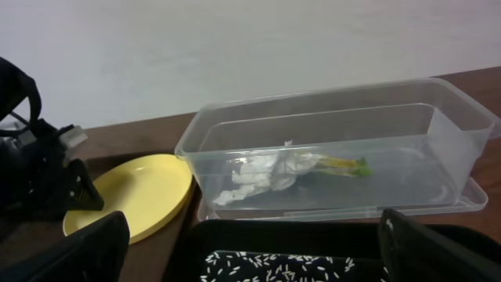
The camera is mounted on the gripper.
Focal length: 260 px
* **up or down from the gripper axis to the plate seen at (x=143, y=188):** down
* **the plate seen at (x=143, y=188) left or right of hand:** left
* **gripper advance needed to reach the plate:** 26 cm
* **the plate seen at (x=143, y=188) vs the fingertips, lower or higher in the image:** higher
